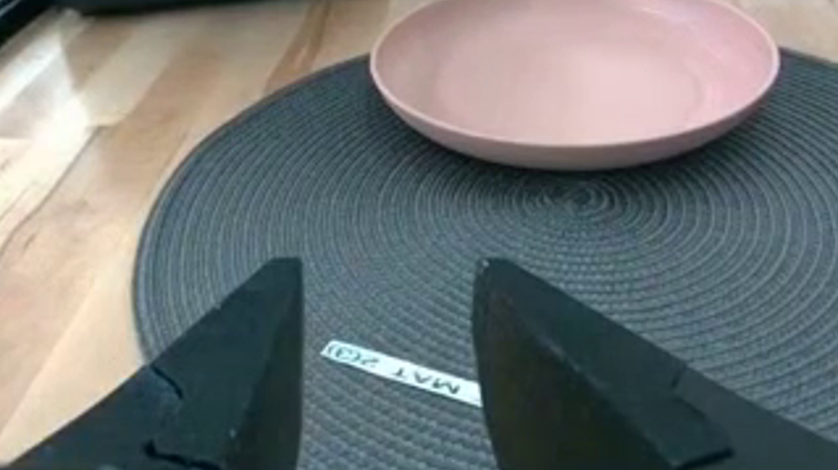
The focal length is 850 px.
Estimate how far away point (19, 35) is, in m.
0.618
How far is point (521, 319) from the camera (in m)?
0.086
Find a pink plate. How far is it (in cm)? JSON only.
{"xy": [573, 66], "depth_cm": 45.2}
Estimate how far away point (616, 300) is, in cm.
30.8
